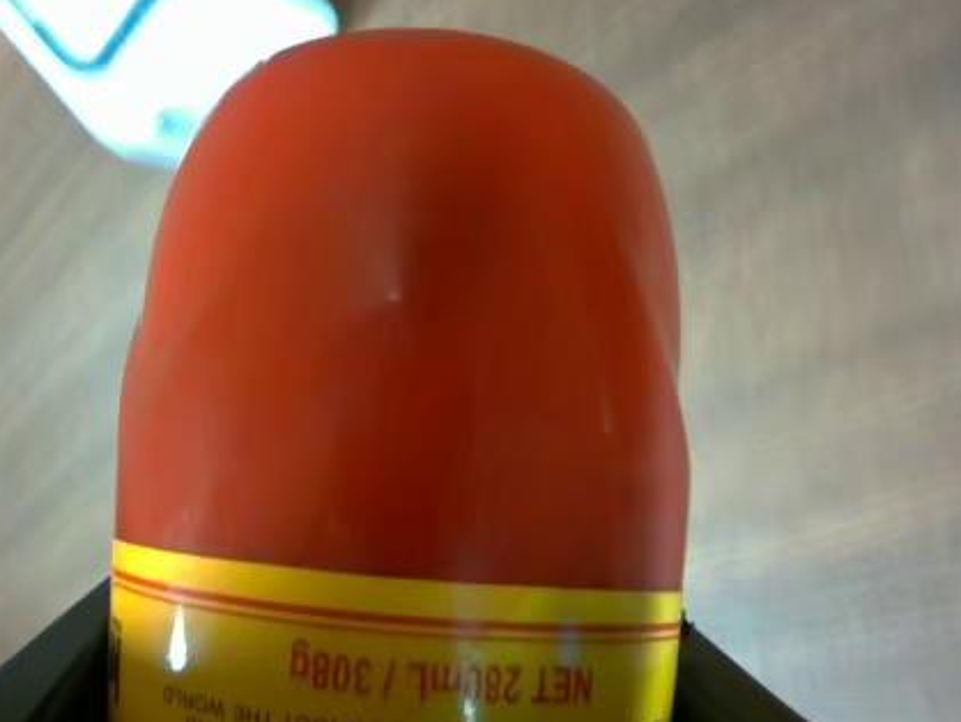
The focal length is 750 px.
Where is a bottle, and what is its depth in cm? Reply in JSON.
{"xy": [408, 477], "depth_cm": 6.1}
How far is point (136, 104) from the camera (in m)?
0.270
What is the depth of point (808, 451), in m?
0.223
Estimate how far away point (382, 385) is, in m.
0.063
